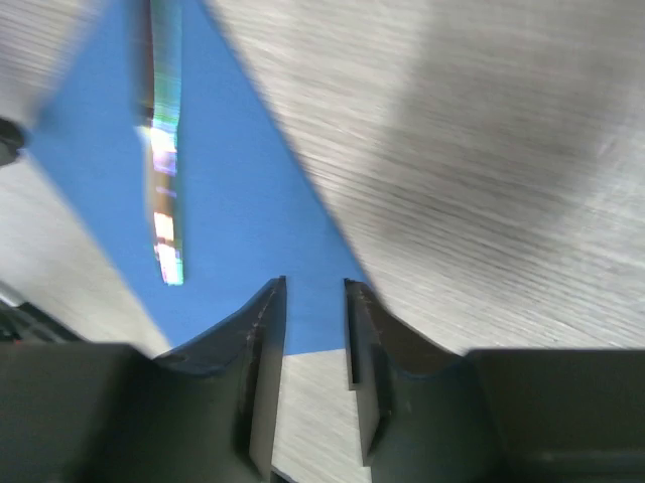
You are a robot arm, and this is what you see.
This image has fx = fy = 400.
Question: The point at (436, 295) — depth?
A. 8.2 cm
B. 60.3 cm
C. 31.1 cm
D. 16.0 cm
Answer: D. 16.0 cm

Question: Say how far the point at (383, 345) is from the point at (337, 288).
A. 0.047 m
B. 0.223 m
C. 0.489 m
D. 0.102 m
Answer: D. 0.102 m

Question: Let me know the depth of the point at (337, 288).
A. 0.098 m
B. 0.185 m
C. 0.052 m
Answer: B. 0.185 m

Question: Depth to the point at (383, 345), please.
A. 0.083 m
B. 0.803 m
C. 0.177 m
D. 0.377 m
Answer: A. 0.083 m

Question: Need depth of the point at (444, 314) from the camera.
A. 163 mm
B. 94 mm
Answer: A. 163 mm

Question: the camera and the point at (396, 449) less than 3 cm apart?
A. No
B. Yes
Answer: A. No

